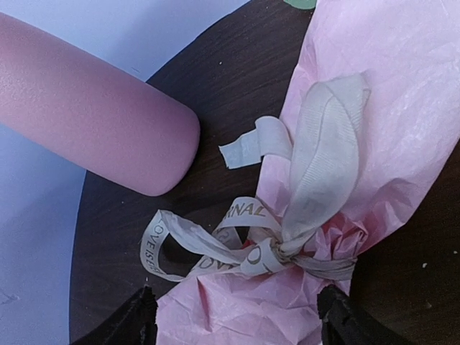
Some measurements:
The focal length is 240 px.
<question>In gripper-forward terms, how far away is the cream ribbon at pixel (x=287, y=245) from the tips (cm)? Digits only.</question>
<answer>3.6</answer>
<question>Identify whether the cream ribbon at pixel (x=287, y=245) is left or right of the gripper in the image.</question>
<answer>right</answer>
